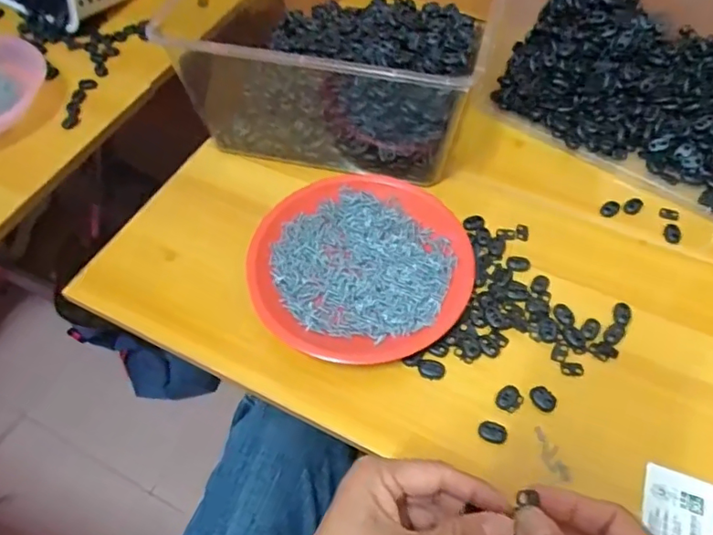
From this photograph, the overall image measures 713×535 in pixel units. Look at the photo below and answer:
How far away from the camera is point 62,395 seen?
3.019ft

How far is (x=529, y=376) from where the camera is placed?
1.442 ft

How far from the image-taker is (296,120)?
0.574 metres

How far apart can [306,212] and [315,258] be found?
2.04 inches

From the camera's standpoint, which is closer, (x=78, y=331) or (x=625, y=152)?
(x=625, y=152)

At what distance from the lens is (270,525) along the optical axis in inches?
17.37

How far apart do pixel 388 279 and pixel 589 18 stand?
0.373 meters

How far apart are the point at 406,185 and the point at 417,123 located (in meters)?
0.070

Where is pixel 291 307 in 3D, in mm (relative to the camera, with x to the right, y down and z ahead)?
(-56, 34, 468)

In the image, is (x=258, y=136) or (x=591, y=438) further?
(x=258, y=136)

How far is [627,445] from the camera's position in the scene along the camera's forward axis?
1.343 feet

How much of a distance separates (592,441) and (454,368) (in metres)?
0.117

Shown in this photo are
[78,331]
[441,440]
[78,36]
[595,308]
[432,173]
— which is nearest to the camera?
[441,440]

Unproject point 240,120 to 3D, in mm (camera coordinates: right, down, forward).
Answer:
(-127, -160, 593)

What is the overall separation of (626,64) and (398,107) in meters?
0.256

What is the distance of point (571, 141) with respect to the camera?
57.8 centimetres

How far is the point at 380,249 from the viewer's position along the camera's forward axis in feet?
1.634

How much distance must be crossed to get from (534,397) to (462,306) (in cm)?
9.2

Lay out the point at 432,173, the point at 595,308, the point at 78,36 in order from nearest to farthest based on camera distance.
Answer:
the point at 595,308, the point at 432,173, the point at 78,36

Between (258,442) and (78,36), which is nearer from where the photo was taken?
(258,442)

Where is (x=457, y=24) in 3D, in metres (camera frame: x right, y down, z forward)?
(0.116, -0.279, 0.621)

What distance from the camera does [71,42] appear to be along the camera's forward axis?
71.8cm

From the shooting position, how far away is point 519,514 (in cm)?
28.0
